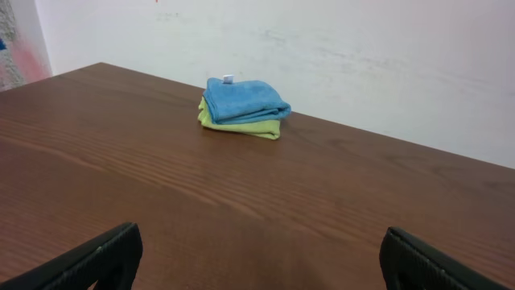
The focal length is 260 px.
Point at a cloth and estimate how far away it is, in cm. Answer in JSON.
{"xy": [244, 101], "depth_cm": 48.8}
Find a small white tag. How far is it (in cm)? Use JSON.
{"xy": [228, 80], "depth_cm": 53.6}
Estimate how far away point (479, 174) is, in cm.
53.0
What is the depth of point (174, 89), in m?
0.618
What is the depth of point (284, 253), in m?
0.291
